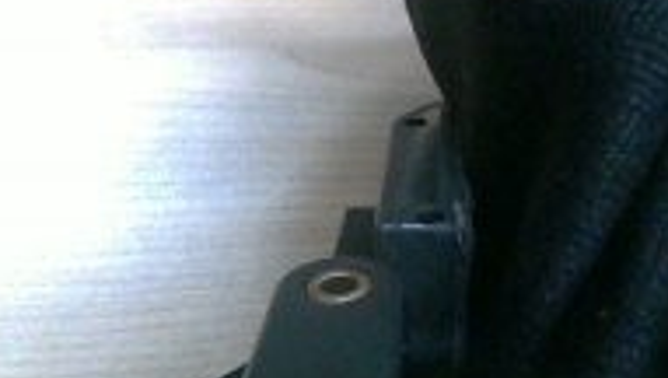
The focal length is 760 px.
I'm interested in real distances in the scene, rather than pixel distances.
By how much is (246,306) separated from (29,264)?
0.04 metres

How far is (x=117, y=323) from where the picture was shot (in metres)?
0.17

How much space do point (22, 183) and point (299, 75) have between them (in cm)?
6.8

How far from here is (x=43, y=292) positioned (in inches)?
6.63

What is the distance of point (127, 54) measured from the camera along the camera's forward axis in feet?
0.62

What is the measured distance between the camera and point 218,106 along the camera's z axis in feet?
0.63

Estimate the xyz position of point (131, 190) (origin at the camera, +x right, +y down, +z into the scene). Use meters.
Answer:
(-0.044, 0.000, 0.179)

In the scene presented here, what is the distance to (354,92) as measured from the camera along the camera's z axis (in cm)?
20.1

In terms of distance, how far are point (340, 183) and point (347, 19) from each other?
48 millimetres

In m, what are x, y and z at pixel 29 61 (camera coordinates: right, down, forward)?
(-0.069, -0.030, 0.184)

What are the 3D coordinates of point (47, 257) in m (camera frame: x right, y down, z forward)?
(-0.059, 0.014, 0.171)

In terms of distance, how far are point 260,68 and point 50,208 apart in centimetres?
5.9

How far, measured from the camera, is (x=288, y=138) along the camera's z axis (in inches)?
7.57

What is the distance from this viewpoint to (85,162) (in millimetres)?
179

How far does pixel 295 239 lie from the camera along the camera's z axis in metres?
0.18

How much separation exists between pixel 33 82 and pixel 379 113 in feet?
0.27

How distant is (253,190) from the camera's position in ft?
0.61

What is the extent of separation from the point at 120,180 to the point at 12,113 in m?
0.03
